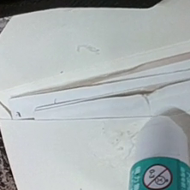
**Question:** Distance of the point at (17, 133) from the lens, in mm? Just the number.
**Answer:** 169

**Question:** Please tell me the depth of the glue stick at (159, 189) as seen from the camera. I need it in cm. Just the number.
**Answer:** 8.7

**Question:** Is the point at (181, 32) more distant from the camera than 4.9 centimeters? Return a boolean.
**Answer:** true

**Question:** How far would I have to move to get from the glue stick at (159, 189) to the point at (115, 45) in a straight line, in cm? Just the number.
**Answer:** 6.4

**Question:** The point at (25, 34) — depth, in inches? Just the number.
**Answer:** 5.8

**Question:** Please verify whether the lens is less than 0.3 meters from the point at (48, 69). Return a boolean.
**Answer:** true

